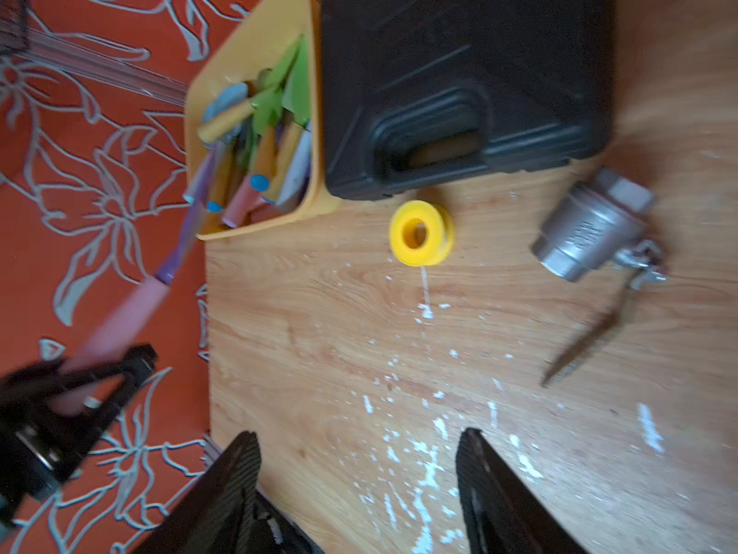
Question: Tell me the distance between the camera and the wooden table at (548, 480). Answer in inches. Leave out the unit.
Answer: 10.0

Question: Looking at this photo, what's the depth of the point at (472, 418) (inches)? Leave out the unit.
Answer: 11.6

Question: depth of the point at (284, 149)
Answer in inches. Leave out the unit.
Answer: 15.7

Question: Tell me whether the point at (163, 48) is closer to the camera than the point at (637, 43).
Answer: No.

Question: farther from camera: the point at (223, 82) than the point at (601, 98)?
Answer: Yes.

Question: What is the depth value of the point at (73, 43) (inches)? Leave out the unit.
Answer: 20.3

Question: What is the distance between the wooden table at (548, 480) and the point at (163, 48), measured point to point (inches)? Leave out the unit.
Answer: 31.2

